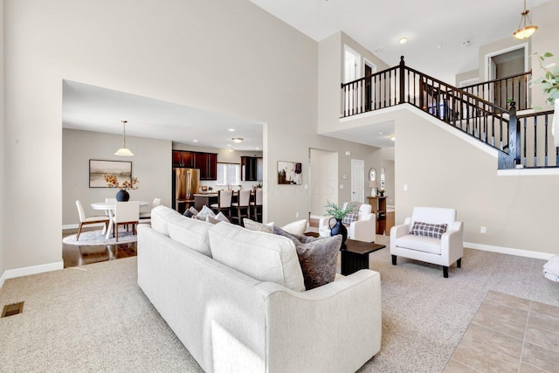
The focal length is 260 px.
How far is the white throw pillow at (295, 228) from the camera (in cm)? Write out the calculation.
Opposite edges: (281, 227), (307, 222)
True size ≈ 24.7 cm
Size in the image = √((307 - 281)² + (227 - 222)²) = 26 px
Distance from the camera = focal length · true size / size in the image = 260 · 24.7 / 26 = 247.0 cm
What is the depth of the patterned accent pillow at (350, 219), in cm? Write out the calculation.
Opposite edges: (342, 222), (358, 214)
True size ≈ 34.0 cm
Size in the image = √((358 - 342)² + (222 - 214)²) = 18 px
Distance from the camera = focal length · true size / size in the image = 260 · 34.0 / 18 = 491.1 cm
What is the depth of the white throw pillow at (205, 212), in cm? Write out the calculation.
Opposite edges: (201, 208), (215, 217)
True size ≈ 18.5 cm
Size in the image = √((215 - 201)² + (217 - 208)²) = 17 px
Distance from the camera = focal length · true size / size in the image = 260 · 18.5 / 17 = 282.9 cm
